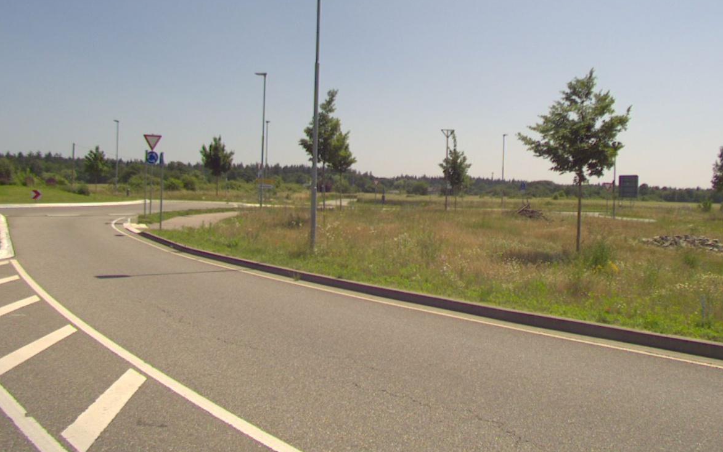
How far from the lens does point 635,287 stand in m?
10.3

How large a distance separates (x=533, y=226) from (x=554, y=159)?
37.1 ft

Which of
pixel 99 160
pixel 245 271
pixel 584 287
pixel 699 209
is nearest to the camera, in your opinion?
pixel 584 287

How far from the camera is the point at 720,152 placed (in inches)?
1945

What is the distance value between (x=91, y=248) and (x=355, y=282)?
1016 cm

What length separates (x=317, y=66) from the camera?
14.8m

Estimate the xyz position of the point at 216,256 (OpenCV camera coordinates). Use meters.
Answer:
(-3.68, 0.74, 15.87)

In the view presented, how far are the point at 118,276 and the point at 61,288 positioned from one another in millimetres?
1780

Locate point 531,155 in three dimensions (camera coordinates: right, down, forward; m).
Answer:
(4.07, -1.64, 14.45)

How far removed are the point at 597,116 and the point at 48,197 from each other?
36695mm

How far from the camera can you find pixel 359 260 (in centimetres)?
1395

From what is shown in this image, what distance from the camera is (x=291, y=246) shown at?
1665 cm

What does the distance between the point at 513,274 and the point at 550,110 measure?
5.46 m

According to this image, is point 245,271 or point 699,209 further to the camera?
point 699,209

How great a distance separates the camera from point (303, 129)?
24738mm

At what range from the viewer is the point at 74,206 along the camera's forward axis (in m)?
37.9

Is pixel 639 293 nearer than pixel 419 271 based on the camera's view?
Yes

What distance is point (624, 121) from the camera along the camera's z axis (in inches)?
559

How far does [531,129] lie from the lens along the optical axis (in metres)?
15.4

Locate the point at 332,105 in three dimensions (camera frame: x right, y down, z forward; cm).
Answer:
(-116, -477, 2481)

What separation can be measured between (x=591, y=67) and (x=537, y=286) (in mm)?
7381

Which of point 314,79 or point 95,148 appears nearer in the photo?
point 314,79

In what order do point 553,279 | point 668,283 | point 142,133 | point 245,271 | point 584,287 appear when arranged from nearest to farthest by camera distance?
point 584,287 < point 553,279 < point 668,283 < point 245,271 < point 142,133
